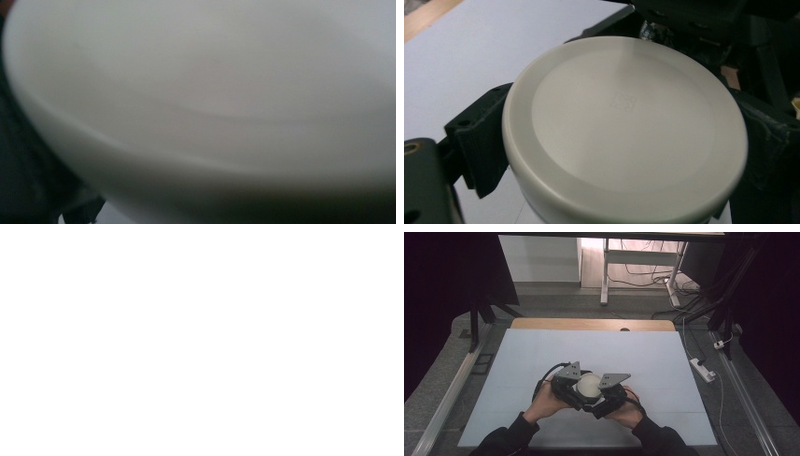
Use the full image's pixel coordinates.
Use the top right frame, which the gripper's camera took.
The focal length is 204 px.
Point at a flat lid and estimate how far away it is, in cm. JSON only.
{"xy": [624, 126], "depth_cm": 7.2}
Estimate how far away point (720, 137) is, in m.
0.071
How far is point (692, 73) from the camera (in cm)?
8.9
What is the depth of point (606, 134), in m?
0.070
